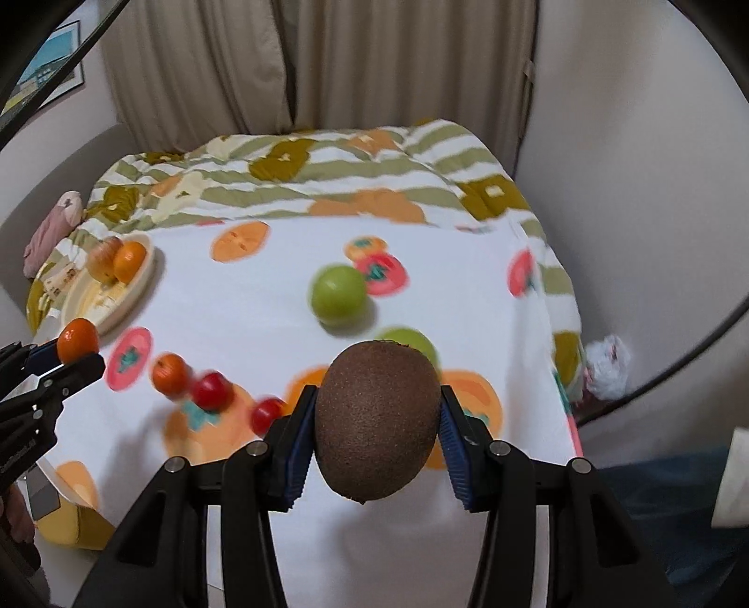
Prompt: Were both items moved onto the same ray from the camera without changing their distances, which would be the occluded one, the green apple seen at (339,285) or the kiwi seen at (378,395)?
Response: the green apple

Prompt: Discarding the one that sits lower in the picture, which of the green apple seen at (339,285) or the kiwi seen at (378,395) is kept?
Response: the green apple

